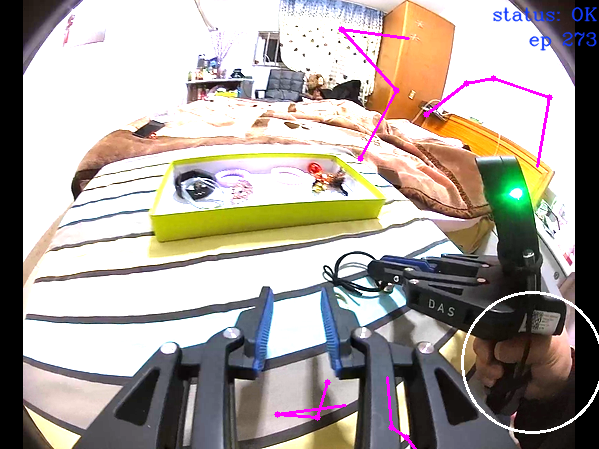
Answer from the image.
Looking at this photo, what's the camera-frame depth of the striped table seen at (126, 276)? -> 0.148 meters
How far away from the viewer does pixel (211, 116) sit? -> 0.868 meters
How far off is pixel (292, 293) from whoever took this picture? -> 0.171 meters
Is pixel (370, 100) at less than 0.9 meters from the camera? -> no
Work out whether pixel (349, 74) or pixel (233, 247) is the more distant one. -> pixel (349, 74)
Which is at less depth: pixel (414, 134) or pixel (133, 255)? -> pixel (133, 255)
